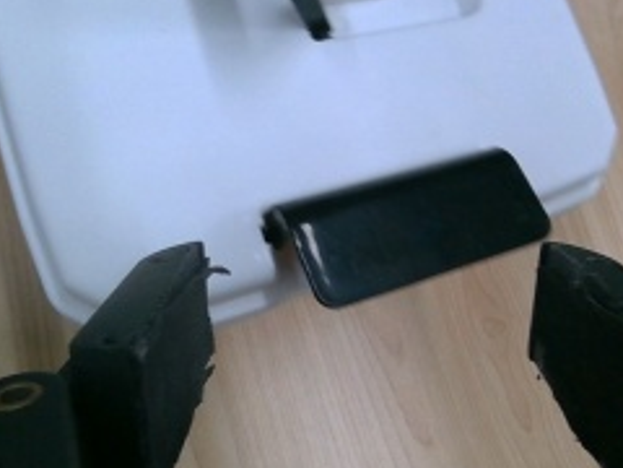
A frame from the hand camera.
Of the two, the surface at (63, 193) and the surface at (1, 295), the one nearest the camera is the surface at (63, 193).
The distance between the lens and the surface at (297, 313) is 0.287 m.
Weighing the surface at (11, 315) against the surface at (564, 97) for camera distance, the nearer is the surface at (564, 97).
Along the camera's viewing axis, the surface at (424, 63) is 0.166 m out.
Relative to the camera, the surface at (398, 11) sits at a depth of 0.174 m.
As the crow flies, the surface at (297, 313) to the surface at (564, 97) is 0.164 m.
Measured point to point, the surface at (11, 315) and the surface at (424, 63) are 0.213 m apart.
